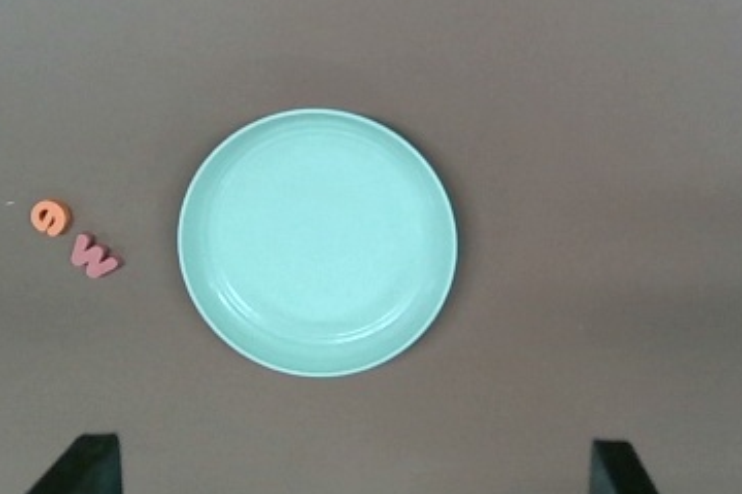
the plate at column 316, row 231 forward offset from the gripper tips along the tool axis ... 42.1 cm
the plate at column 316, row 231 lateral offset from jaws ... left 5.8 cm
